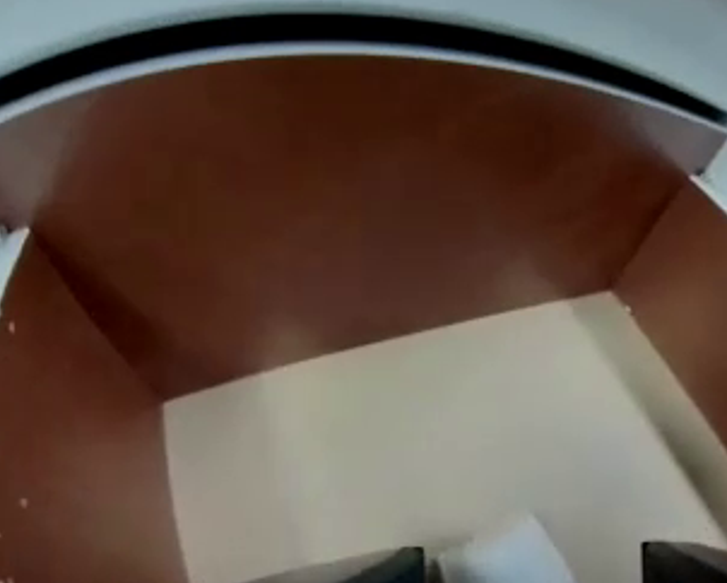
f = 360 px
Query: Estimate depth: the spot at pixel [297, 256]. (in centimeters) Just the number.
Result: 14.5
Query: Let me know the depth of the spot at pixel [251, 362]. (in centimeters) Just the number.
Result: 18.3
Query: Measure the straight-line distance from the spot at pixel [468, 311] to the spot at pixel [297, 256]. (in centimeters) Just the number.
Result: 9.4
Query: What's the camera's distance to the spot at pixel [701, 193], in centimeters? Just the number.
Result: 13.2
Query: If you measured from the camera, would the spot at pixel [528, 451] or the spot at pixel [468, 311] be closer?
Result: spot at pixel [528, 451]
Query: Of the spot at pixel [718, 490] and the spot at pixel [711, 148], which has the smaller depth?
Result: spot at pixel [718, 490]
